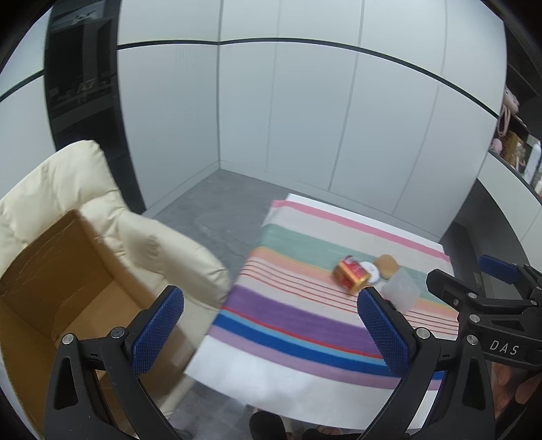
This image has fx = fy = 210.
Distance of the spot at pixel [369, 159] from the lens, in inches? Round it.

43 inches.

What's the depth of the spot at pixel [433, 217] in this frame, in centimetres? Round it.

107 centimetres.

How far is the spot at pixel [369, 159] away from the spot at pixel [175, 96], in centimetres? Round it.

121 centimetres.

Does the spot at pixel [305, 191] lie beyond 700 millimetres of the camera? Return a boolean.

True

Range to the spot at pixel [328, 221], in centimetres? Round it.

55 centimetres.

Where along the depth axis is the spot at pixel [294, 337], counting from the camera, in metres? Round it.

0.32 metres.

